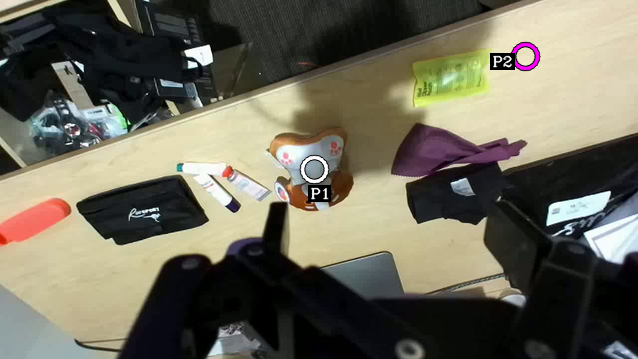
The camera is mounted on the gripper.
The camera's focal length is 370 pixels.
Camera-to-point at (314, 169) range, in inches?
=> That's 19.1 inches.
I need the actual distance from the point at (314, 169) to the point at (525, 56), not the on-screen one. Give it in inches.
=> roughly 12.1 inches
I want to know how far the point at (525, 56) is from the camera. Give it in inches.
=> I'd estimate 18.3 inches.
